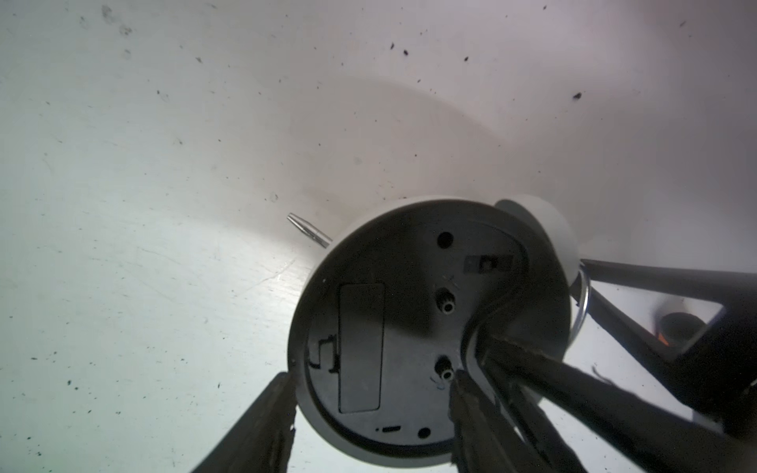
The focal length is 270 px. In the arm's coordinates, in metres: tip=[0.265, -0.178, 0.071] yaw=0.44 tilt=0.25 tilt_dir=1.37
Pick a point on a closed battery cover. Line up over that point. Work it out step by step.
Closed battery cover: pixel (359, 348)
Going straight down, the gripper lands at: (370, 365)
Error right in the picture ≈ -0.004 m
Error up in the picture ≈ 0.008 m
Picture right, in the arm's axes = (cos(yaw), sin(yaw)) = (cos(0.44), sin(0.44)) = (0.905, 0.426)
Picture up, in the arm's axes = (-sin(yaw), cos(yaw)) = (-0.426, 0.905)
Move = error right * picture right + error up * picture up = -0.004 * (0.905, 0.426) + 0.008 * (-0.426, 0.905) = (-0.007, 0.006) m
Target = tip + move = (0.265, -0.178) + (-0.007, 0.006) = (0.258, -0.172) m
Length of the move = sqrt((-0.007)^2 + 0.006^2) = 0.009 m
Lined up before moving (within 0.02 m)? 0.009 < 0.02, so yes
